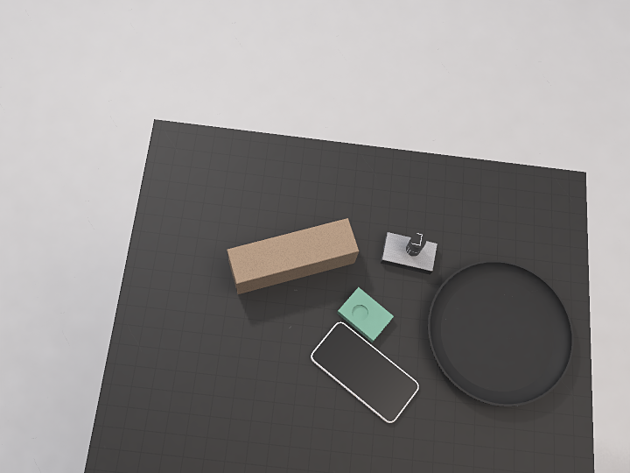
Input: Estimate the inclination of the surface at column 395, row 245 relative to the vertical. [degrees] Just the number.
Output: 90
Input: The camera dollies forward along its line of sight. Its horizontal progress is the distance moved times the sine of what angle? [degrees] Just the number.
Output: 20
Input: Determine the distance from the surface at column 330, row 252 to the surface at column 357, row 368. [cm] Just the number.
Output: 17.5
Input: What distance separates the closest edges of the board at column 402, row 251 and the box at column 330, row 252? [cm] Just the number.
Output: 4.1
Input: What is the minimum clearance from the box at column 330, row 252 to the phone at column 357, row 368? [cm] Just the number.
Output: 8.4
